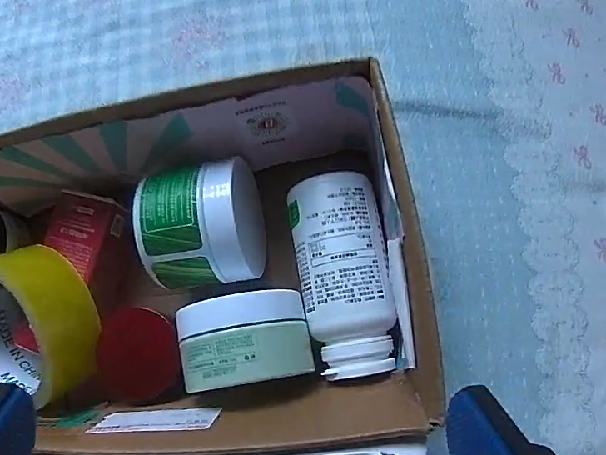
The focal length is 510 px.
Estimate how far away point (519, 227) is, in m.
0.279
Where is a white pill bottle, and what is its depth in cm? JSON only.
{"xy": [340, 262], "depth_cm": 25.4}
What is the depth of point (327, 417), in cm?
21.6
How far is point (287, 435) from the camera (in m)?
0.202
